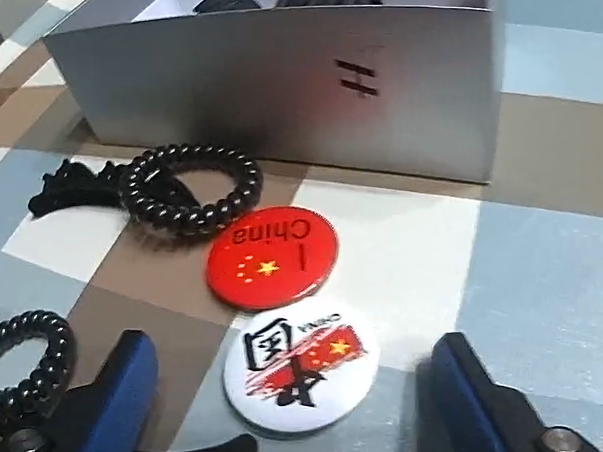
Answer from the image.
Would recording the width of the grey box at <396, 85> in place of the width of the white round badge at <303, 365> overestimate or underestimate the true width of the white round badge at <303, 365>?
Overestimate.
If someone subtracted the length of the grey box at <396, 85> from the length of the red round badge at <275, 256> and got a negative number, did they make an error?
No.
